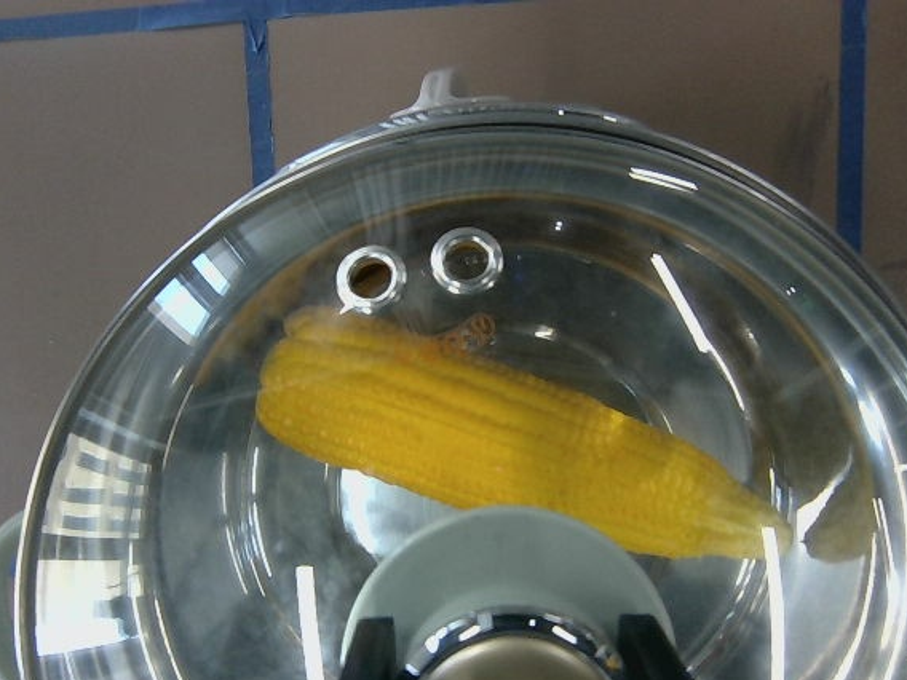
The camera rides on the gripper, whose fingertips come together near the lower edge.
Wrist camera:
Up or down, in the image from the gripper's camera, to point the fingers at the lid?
Up

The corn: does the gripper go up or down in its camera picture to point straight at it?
Up

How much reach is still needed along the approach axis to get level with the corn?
6.9 centimeters

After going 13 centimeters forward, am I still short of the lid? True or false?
False

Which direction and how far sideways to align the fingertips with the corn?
Left: 0.3 centimeters

